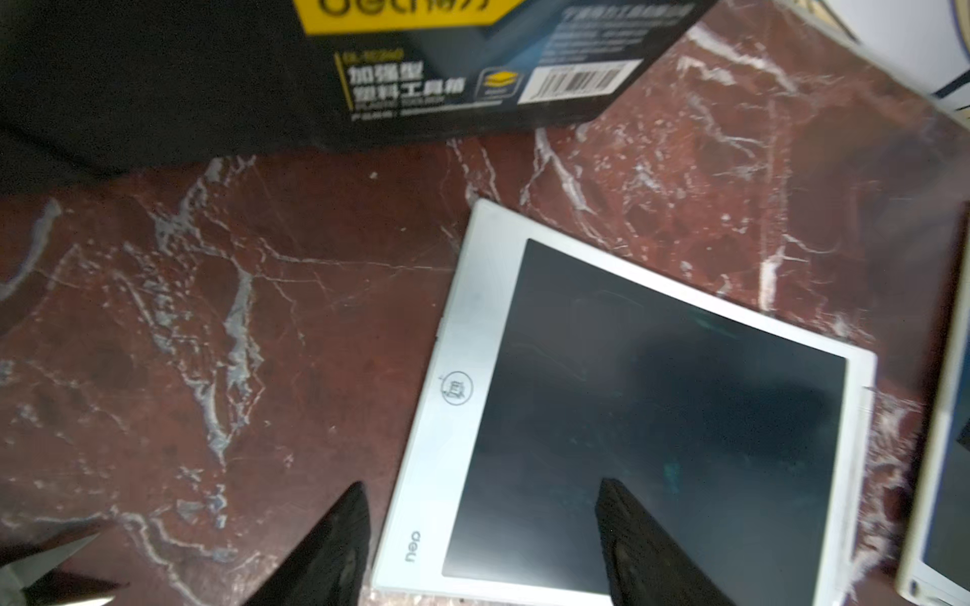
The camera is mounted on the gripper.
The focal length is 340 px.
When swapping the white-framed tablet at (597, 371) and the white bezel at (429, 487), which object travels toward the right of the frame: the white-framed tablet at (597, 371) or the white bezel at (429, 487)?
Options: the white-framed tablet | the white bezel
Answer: the white bezel
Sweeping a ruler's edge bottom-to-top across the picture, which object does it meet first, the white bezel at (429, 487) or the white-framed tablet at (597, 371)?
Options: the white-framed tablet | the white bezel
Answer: the white bezel
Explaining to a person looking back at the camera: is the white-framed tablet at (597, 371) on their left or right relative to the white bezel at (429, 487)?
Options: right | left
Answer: left
